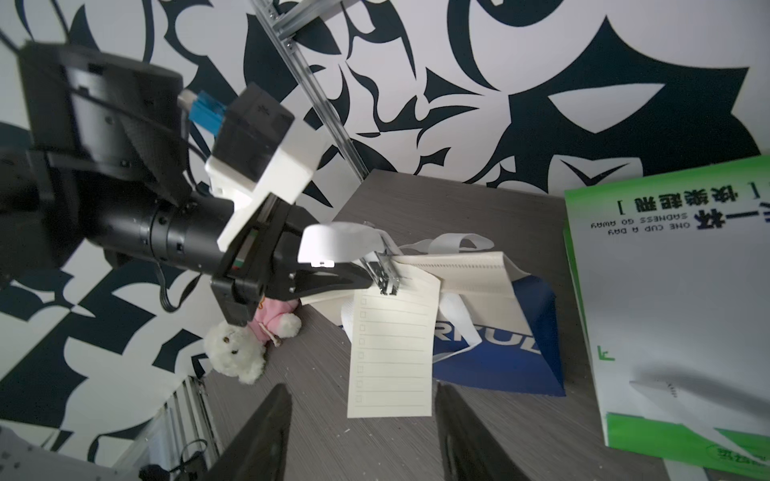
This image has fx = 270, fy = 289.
Operator: What is the length of the lined cream receipt at its widest or tallest, whichever is longer? I need it in meters. Digits only.
Robot: 0.117
Operator: Could you tell me whether the lined cream receipt would fit into a gap 0.04 metres wide? Reply YES or NO.
Robot: NO
